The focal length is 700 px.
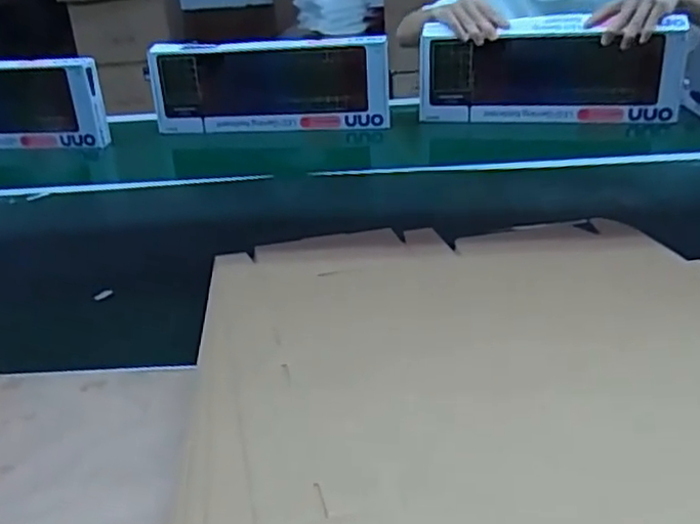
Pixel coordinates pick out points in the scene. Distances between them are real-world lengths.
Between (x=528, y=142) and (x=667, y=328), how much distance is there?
863 millimetres

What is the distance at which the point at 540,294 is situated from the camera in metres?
0.66

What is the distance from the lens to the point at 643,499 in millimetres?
432

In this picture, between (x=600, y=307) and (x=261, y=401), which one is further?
(x=600, y=307)

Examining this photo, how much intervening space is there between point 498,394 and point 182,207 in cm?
73.7

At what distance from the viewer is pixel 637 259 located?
708 millimetres

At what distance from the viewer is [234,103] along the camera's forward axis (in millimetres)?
1415

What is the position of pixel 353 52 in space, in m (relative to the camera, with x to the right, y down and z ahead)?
(0.006, -0.398, 1.333)

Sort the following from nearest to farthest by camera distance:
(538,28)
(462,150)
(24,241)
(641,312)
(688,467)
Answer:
(688,467) → (641,312) → (24,241) → (538,28) → (462,150)

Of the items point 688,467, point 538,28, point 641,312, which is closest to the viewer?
point 688,467

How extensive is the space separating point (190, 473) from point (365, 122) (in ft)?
3.37

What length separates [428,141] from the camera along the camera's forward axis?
143.2 cm

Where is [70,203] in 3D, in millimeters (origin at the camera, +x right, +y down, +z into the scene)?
(-461, -97, 1142)

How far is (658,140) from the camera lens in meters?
1.36

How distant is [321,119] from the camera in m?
1.41

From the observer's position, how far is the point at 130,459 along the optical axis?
1.833ft

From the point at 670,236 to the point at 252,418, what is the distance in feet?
2.23

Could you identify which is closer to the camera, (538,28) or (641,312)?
(641,312)

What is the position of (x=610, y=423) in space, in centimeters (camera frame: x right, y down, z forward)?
(18.2, 11.3, 49.7)

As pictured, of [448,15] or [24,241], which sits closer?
[24,241]

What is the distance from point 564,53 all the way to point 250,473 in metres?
1.10

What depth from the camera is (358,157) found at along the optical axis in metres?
1.44

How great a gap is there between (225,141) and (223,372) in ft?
3.22
